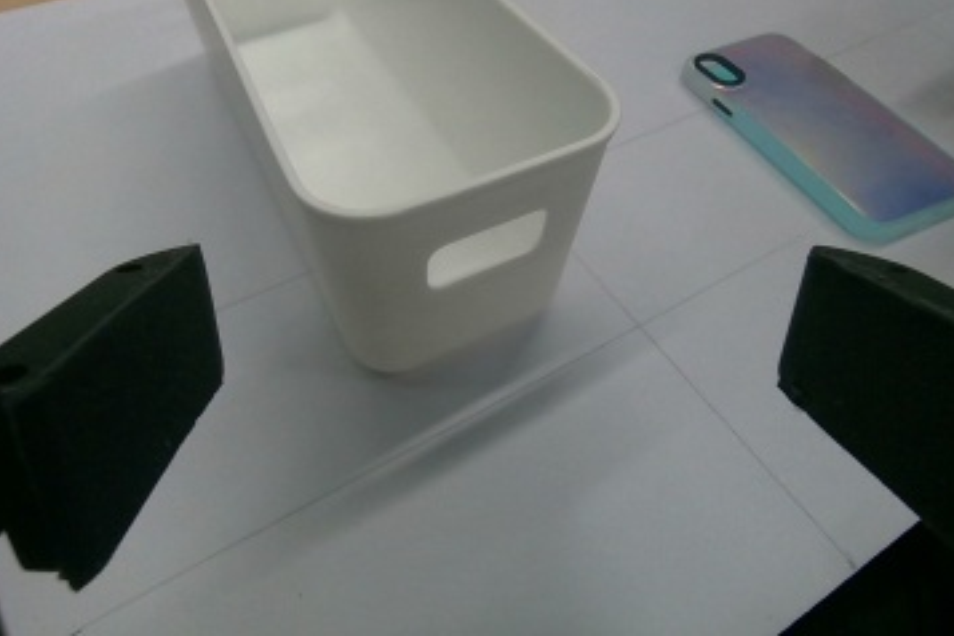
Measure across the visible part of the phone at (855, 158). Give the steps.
True size ≈ 14.4 cm
Edge pixels: (719, 49), (934, 221)
Apparent size = √((934 − 719)² + (221 − 49)²) = 275 px
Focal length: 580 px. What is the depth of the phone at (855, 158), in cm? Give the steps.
Depth = focal length × true size ÷ apparent size = 580 × 14.4 ÷ 275 = 30.4 cm
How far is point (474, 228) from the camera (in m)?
0.162
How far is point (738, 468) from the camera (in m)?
0.204
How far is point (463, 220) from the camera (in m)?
0.157
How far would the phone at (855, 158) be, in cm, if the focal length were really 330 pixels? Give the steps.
Depth = focal length × true size ÷ apparent size = 330 × 14.4 ÷ 275 = 17.3 cm
